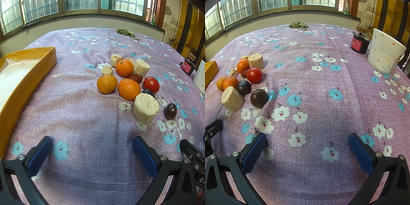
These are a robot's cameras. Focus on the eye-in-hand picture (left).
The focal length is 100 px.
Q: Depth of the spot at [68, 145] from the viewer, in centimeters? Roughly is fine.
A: Maybe 10 cm.
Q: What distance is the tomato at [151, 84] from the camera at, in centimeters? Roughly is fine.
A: Around 15 cm.
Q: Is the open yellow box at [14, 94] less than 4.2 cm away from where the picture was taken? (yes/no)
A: No.
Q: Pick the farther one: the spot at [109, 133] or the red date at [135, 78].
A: It would be the red date at [135, 78].
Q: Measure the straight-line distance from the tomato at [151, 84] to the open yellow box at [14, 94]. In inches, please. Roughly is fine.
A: About 9 in, straight-line.
